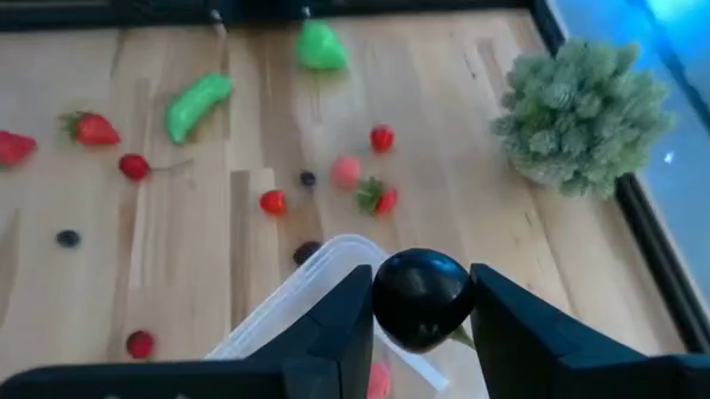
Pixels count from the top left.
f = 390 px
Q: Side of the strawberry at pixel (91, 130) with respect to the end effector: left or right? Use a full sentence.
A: To line up with the strawberry at pixel (91, 130), the gripper must shift left.
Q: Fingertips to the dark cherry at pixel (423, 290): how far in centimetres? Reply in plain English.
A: Straight-line range from the fingertips to the dark cherry at pixel (423, 290): 1.8 cm.
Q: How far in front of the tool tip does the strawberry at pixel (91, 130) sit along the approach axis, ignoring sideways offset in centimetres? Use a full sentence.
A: Only counting the approach direction, the strawberry at pixel (91, 130) is forward of the fingertip plane by 29.5 cm.
